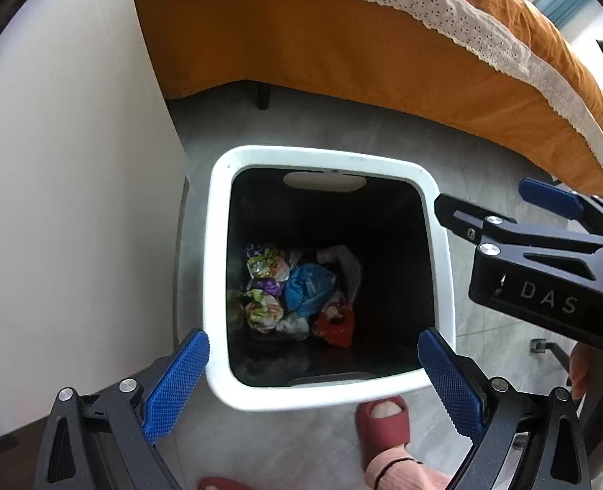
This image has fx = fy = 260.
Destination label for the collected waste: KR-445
**For this image, determine the depth of the spot at pixel (373, 214). Answer in centimetres.**
30.2 cm

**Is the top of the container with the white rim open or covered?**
The top of the container is open.

**So which is further, the white bin at (438, 249) or the crumpled trash at (298, 294)?**
the crumpled trash

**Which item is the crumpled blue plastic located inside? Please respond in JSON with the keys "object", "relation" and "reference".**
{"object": "crumpled blue plastic", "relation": "in", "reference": "bin with a white rim"}

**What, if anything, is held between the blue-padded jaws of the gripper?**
The gripper is not holding anything between its jaws.

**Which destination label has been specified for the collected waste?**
The destination label specified for the collected waste is KR-445.

